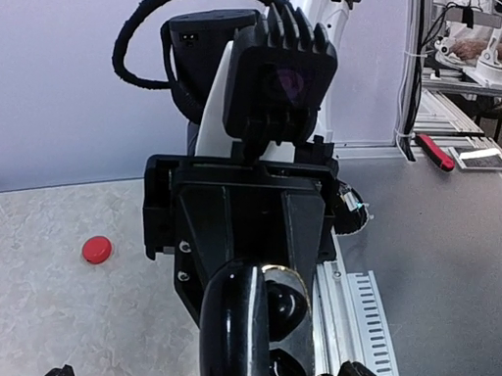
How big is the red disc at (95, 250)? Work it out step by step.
Real size ~ 4.8 cm
Edges: (87, 260), (108, 238)
Size in the image = sqrt((108 - 87)**2 + (260 - 238)**2) = 30 px
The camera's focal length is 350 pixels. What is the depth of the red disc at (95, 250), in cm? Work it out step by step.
Depth = focal length * real size / size in the image = 350 * 4.8 / 30 = 56.0 cm
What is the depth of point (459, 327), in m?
0.343
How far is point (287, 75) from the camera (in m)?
0.111
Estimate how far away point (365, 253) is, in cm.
46.3
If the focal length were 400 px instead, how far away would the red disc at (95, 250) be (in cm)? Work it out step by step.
Depth = focal length * real size / size in the image = 400 * 4.8 / 30 = 64.0 cm
